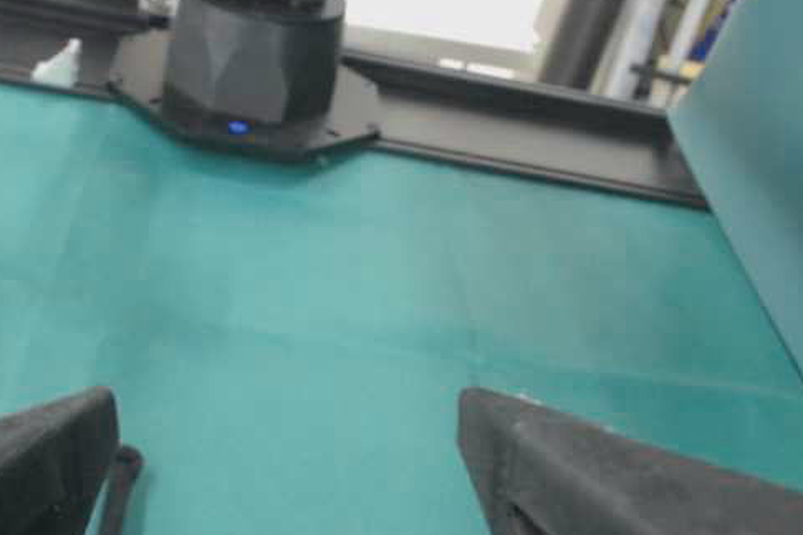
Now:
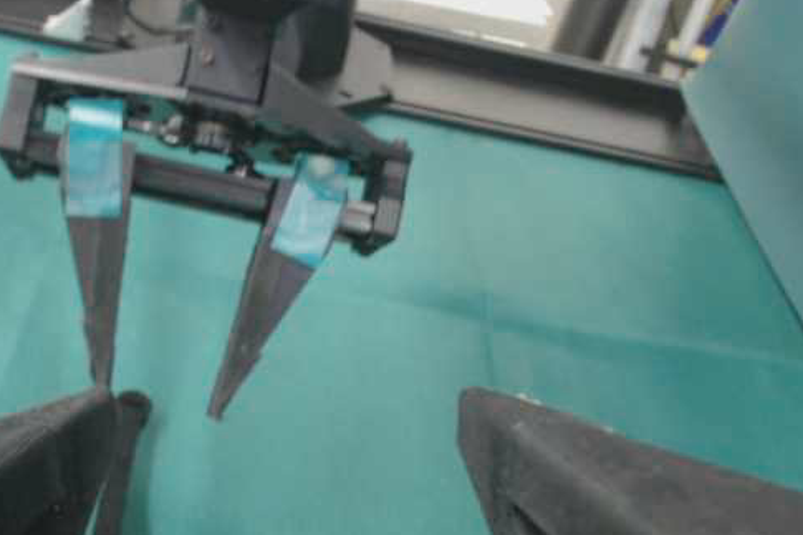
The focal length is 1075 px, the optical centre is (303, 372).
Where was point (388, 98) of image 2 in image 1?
[375, 136]
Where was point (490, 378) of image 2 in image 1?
hidden
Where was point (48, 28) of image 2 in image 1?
[37, 75]
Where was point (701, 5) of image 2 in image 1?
[691, 19]
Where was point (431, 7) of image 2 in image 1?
[418, 38]
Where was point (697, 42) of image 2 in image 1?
[688, 57]
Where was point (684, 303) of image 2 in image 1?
[673, 337]
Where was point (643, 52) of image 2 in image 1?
[633, 70]
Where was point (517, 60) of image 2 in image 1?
[504, 92]
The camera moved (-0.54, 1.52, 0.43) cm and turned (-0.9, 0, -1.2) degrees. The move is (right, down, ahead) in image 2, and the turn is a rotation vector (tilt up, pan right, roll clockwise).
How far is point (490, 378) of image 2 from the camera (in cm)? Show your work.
In image 1: hidden, so can't triangulate
Depth: about 56.2 cm
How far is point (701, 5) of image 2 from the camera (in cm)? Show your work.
In image 1: (691, 19)
Lens distortion: small
Corrected for the turn = (691, 19) rotated by (0.9, 0, 1.2) degrees = (701, 8)
Disparity in y = 8 - 5 = 3 px, too small to triangulate
Depth: about 245.8 cm
